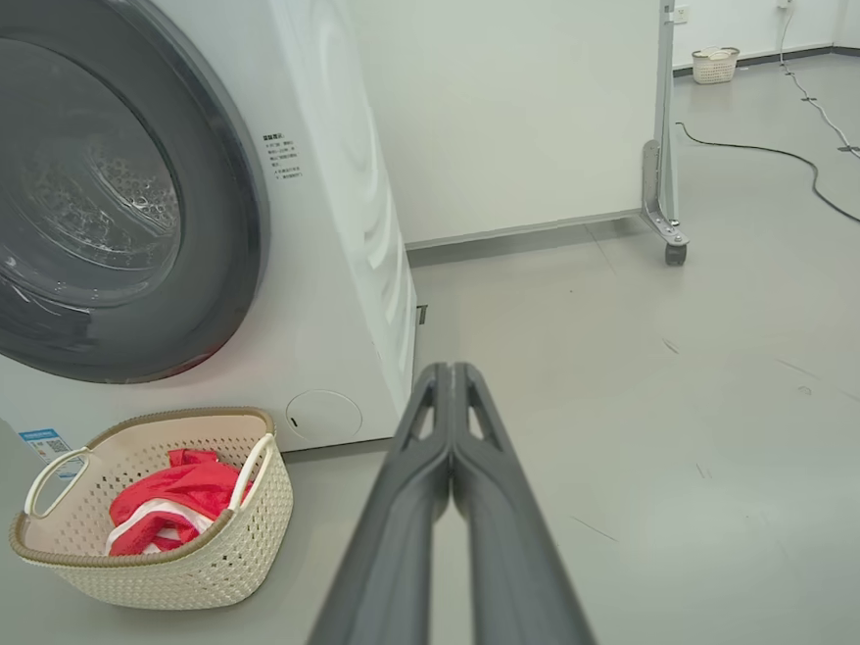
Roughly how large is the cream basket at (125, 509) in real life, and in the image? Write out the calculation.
Real size: about 29.0 cm
Opposite edges: (24, 509), (291, 509)
Apparent size = 291 - 24 = 267 px
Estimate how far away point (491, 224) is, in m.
1.082
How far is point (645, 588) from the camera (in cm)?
46.0
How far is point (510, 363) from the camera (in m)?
0.793
